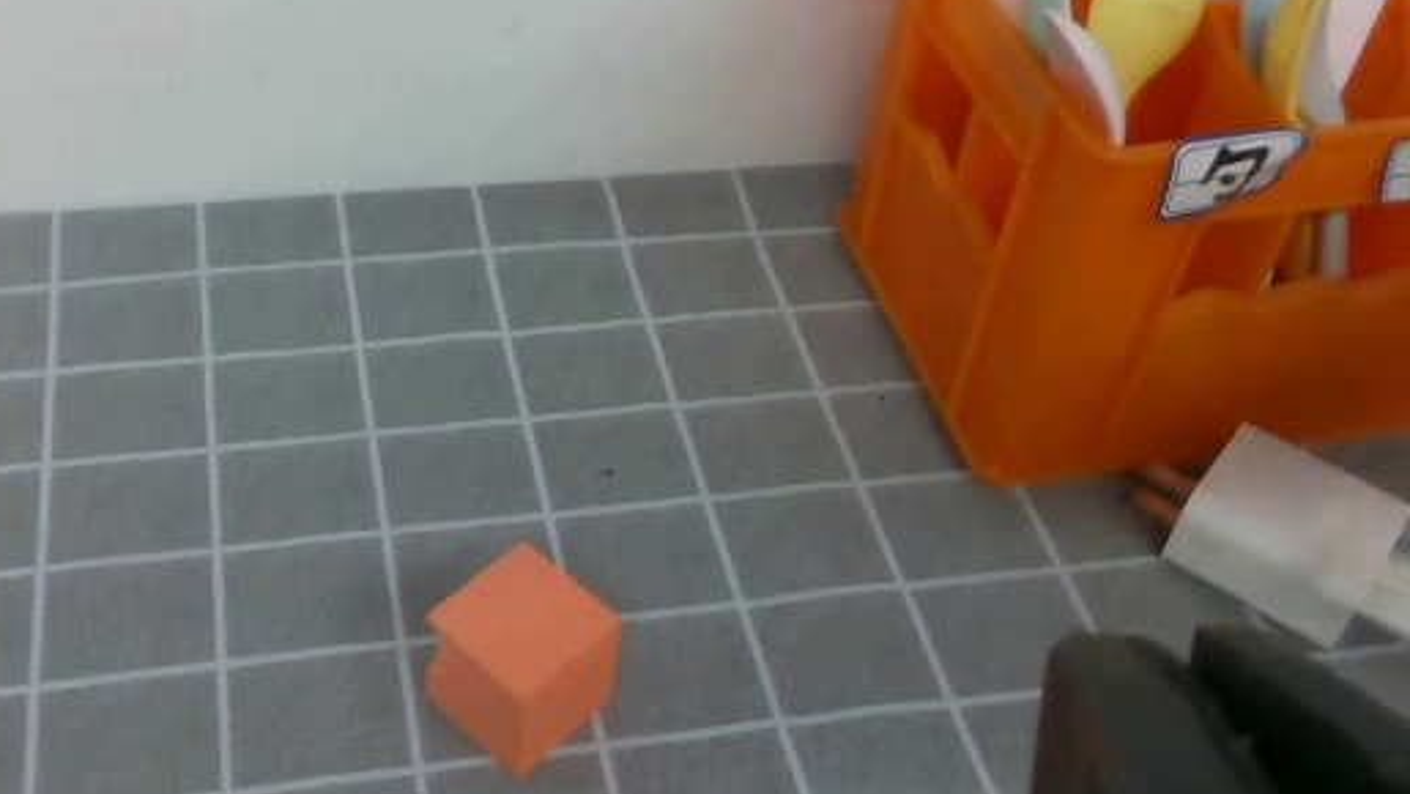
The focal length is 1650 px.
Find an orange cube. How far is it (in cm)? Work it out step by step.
Position in the image: (524, 661)
Opposite edges: (460, 724), (581, 587)
Size in the image = sqrt((581 - 460)^2 + (724 - 587)^2) = 183 px
Actual size: about 5.0 cm
Depth = focal length * actual size / size in the image = 1650 * 5.0 / 183 = 45.1 cm
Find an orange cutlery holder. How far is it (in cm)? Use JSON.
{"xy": [1077, 297], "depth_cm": 46.8}
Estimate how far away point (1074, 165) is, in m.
0.443
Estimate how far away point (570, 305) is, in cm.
57.9
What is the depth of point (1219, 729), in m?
0.095
